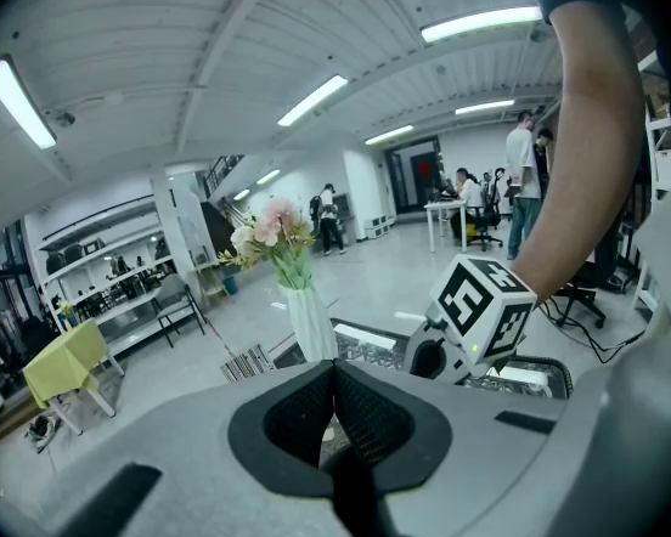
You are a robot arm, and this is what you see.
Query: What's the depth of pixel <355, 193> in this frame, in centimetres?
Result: 432.0 centimetres
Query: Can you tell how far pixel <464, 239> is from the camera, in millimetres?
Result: 2391 millimetres
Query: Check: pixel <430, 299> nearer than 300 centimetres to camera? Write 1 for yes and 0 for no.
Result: 1
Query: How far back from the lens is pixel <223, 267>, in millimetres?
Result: 4284 millimetres
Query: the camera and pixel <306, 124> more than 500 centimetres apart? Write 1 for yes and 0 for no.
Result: 0
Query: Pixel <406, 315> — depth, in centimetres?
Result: 153.1 centimetres
